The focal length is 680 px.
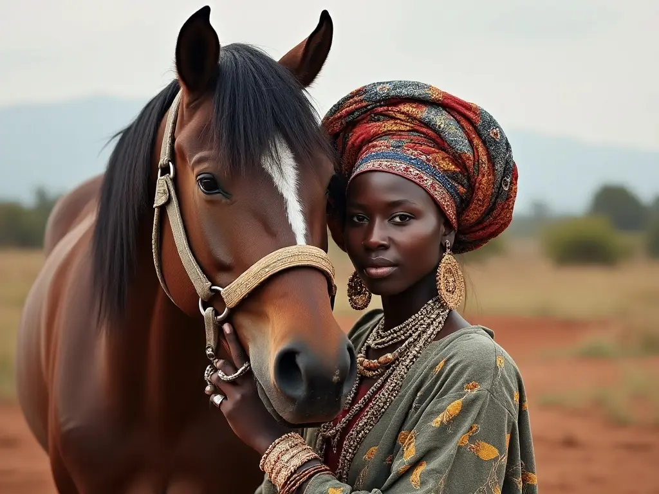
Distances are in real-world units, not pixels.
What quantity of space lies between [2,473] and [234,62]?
18.3ft

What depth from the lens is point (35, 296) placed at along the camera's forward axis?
10.9 feet

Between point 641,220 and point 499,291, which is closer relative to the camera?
point 499,291

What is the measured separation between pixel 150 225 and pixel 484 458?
43.3 inches

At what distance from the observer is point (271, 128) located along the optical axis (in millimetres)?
1611

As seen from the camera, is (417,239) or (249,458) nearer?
(417,239)

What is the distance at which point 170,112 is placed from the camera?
6.05ft

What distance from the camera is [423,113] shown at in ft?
5.47

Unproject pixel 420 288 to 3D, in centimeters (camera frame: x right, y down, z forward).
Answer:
(22, 10, 168)

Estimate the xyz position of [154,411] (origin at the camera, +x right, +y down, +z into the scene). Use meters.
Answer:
(-0.53, 0.50, 2.05)

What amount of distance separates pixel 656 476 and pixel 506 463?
5.36m

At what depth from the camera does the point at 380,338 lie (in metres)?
1.76

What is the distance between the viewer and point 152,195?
192 centimetres

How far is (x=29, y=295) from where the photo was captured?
3.62 metres

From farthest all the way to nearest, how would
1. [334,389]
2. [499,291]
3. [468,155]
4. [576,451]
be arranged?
[499,291], [576,451], [468,155], [334,389]

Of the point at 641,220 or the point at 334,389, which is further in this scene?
the point at 641,220

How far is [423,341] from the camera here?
1617 millimetres

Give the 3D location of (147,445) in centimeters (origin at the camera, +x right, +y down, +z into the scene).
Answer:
(-55, 60, 206)

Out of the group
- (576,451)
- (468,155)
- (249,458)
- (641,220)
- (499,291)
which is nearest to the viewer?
(468,155)

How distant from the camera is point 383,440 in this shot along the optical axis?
154 cm

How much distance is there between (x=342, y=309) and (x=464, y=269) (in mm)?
13391

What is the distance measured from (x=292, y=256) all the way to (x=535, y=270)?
61.8 feet

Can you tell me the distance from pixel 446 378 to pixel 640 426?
7.30 meters
